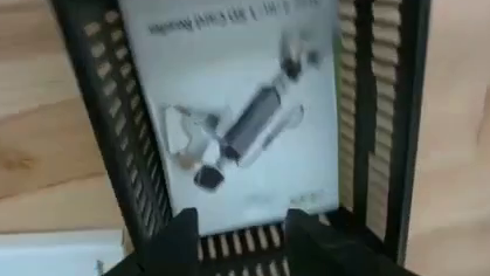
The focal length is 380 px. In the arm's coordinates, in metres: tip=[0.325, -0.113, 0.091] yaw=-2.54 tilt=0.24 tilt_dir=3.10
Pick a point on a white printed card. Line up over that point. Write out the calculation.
White printed card: at (234, 97)
Spot straight below the gripper: (189, 99)
Offset right in the picture: about 0.025 m
Offset up in the picture: about 0.000 m
Picture right, in the arm's axes = (cos(yaw), sin(yaw)) = (cos(-2.54), sin(-2.54)) = (-0.824, -0.566)
Picture up, in the arm's axes = (-sin(yaw), cos(yaw)) = (0.566, -0.824)
Move = offset right * picture right + offset up * picture up = 0.025 * (-0.824, -0.566) + 0.000 * (0.566, -0.824) = (-0.021, -0.014) m
New position = tip + move = (0.325, -0.113) + (-0.021, -0.014) = (0.304, -0.127) m
Length of the move = sqrt((-0.021)^2 + (-0.014)^2) = 0.025 m
Lined up before moving (within 0.02 m)? 0.025 >= 0.02, so no
